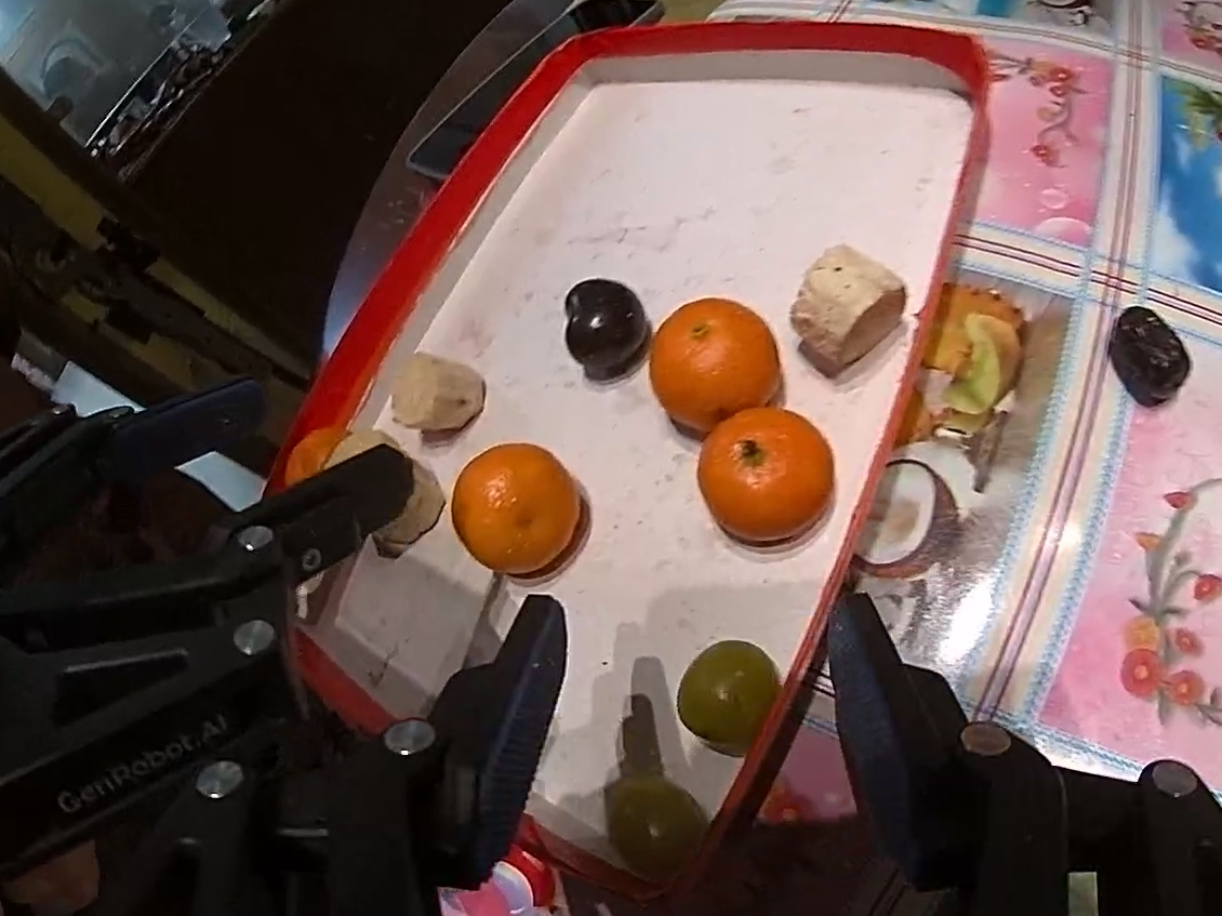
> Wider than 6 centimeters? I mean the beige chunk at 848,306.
No
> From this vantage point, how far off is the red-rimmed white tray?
25.2 centimeters
